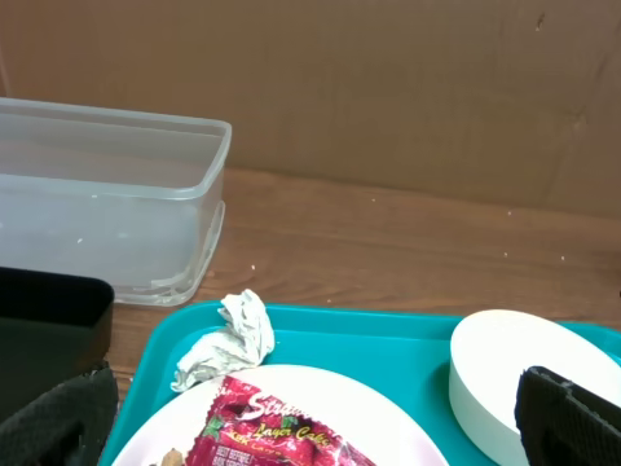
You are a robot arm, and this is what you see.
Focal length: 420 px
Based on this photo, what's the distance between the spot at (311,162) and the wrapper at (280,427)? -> about 444mm
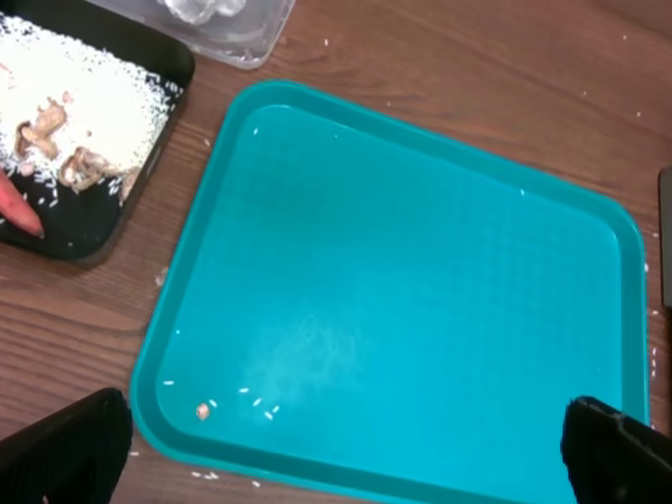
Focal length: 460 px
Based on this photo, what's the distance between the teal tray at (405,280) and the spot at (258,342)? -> about 128mm
